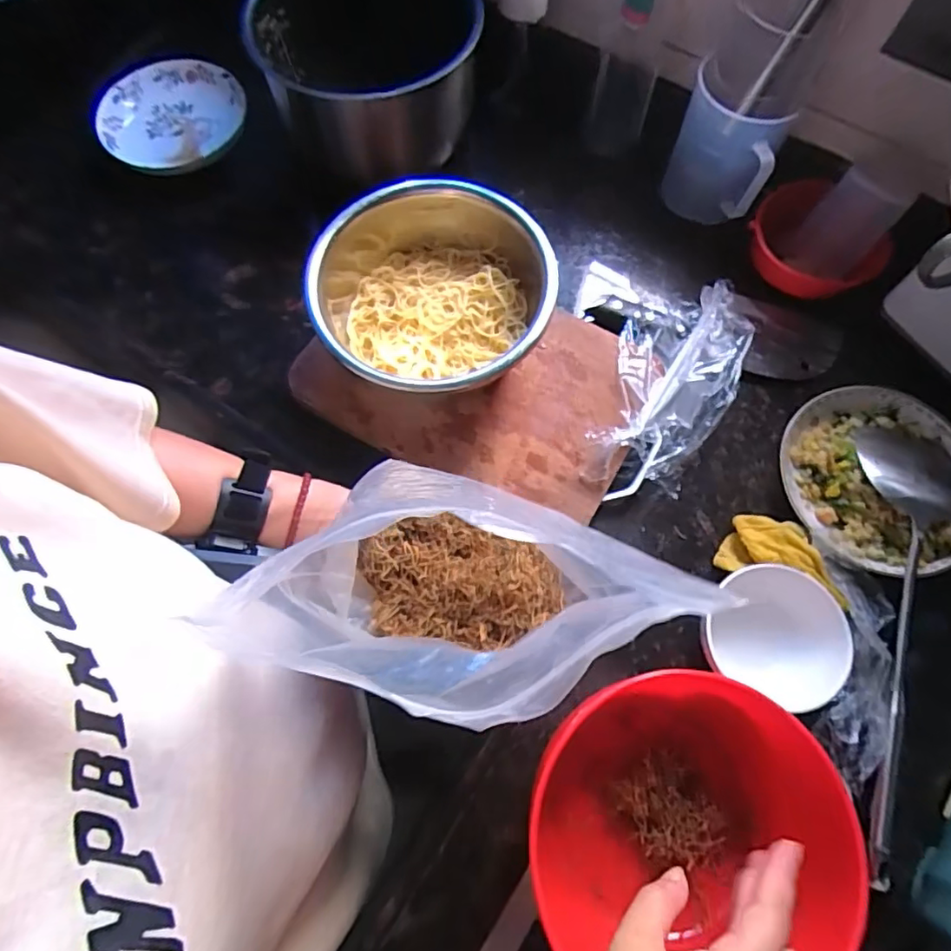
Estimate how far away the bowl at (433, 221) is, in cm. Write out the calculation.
Edges: (302, 284), (559, 284)
True size ≈ 24.2 cm
Size in pixels = 559 - 302 = 257 px
Focal length ≈ 570 px
Distance from the camera = focal length × true size / size in pixels = 570 × 24.2 / 257 = 53.7 cm
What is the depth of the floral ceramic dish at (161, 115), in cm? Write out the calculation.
Edges: (93, 115), (246, 115)
True size ≈ 18.8 cm
Size in pixels = 246 - 93 = 153 px
Distance from the camera = focal length × true size / size in pixels = 570 × 18.8 / 153 = 70.0 cm
